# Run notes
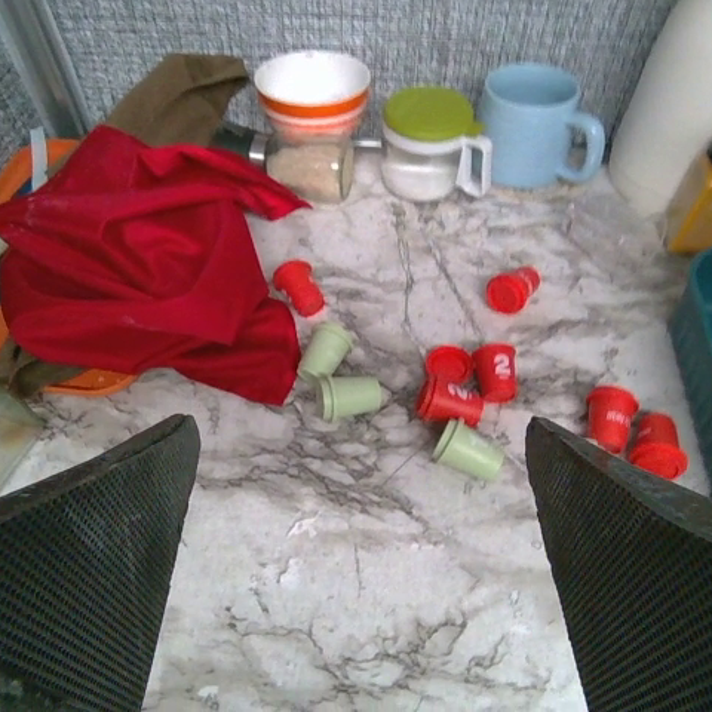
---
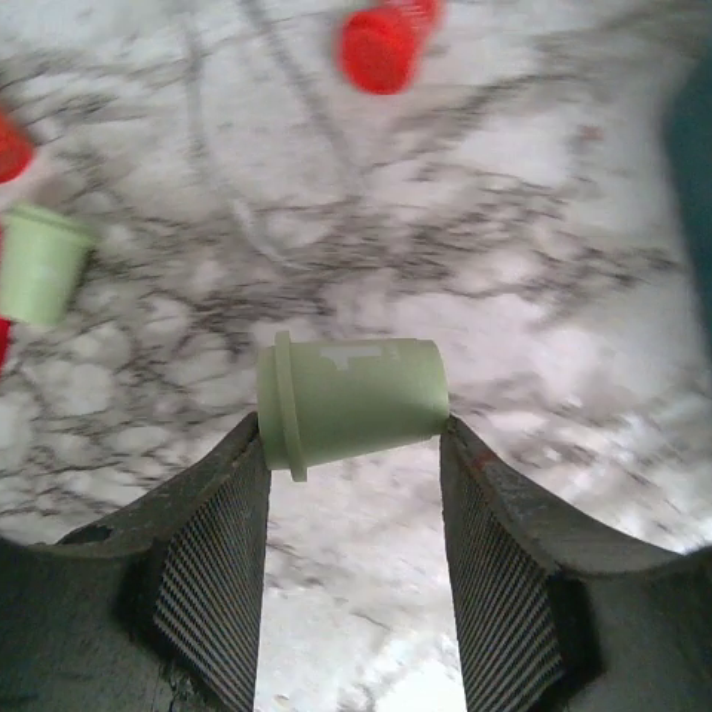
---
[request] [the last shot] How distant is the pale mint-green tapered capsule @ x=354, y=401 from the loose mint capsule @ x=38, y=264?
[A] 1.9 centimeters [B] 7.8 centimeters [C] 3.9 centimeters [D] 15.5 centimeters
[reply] [D] 15.5 centimeters
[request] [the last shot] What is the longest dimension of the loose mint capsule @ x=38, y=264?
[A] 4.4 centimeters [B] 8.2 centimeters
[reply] [A] 4.4 centimeters
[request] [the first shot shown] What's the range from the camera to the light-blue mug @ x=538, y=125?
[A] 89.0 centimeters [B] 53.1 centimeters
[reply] [B] 53.1 centimeters
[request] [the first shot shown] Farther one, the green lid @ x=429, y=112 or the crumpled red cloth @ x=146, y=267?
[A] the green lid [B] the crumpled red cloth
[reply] [A] the green lid
